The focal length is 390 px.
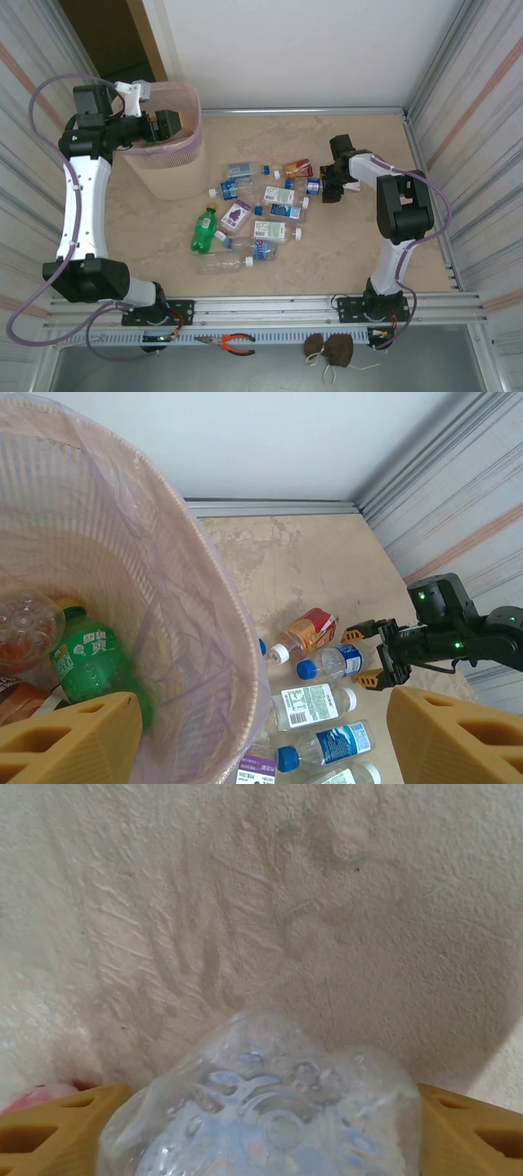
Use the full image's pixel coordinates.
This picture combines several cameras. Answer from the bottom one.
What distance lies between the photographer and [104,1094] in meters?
0.085

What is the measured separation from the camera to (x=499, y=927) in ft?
0.210

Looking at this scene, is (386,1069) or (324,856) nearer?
(324,856)

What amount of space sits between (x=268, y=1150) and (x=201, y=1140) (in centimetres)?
1.3

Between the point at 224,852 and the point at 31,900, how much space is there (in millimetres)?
51

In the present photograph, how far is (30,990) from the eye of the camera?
113 mm

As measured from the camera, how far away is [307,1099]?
0.079 meters

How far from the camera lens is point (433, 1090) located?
0.284 ft

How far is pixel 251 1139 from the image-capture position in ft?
0.243

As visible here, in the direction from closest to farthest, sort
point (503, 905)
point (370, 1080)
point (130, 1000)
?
1. point (503, 905)
2. point (370, 1080)
3. point (130, 1000)

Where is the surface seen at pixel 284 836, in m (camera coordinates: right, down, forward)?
(0.004, -0.024, 0.064)

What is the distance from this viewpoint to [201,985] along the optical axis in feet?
0.303

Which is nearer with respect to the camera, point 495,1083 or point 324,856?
point 324,856

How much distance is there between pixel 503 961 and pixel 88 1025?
0.107m

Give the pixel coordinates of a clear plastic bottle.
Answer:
(265, 1123)

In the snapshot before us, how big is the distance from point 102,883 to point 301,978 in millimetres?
46

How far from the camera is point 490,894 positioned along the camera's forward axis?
61mm

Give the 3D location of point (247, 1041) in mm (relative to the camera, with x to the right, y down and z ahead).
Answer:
(-3, 13, 88)
